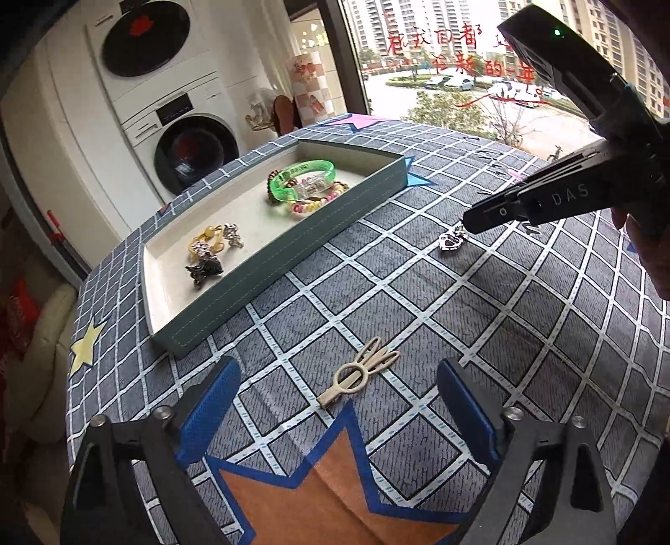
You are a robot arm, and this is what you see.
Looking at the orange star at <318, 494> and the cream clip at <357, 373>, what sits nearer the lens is the orange star.
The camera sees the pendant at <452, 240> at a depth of 20cm.
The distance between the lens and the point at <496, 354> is 13cm.
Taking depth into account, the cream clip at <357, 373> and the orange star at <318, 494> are 8cm apart.
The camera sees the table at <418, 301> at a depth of 17cm.
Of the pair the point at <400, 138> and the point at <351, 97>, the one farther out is the point at <351, 97>.
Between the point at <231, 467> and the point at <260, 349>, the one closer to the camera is the point at <231, 467>.
